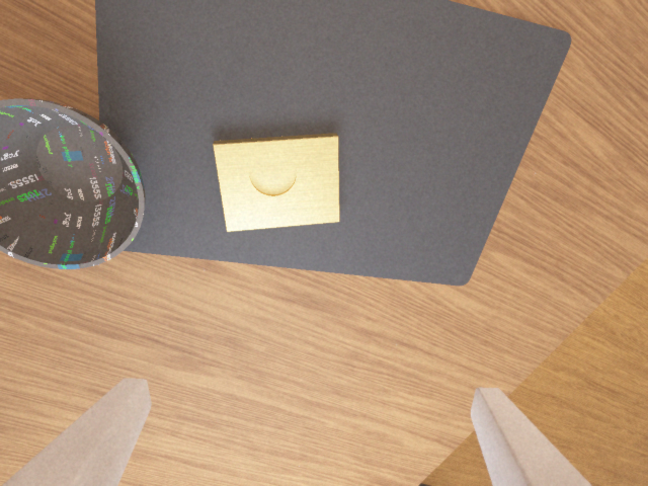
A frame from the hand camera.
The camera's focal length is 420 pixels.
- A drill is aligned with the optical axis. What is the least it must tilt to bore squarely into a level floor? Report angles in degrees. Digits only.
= 30
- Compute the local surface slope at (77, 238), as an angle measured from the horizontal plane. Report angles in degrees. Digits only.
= 66
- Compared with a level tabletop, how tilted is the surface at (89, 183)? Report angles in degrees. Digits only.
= 0
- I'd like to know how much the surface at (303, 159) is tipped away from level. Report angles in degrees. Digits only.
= 0
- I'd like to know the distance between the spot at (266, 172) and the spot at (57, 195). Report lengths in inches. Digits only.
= 5.9
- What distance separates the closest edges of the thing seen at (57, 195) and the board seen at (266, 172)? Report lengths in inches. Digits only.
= 2.1
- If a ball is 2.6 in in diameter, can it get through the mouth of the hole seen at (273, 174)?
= No
